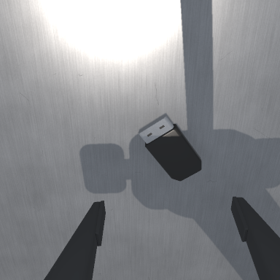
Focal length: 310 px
**Range to the plug at column 170, row 149? Reply in plain English.**
Somewhere near 207 millimetres.

**Pixel column 227, row 152: more than 500 millimetres from the lens or not? Return a boolean.**
False

**Compute the depth difference, pixel column 192, row 243 minus pixel column 175, row 153. Reply in plain English.**
Pixel column 192, row 243 is farther by 56 millimetres.

**What distance is pixel column 6, row 25 from the camera at? Reply in plain English.**
175 millimetres, roughly.

**Checking: how far is pixel column 200, row 82 from my camera right now? Reply in plain English.**
The camera is 191 millimetres from pixel column 200, row 82.

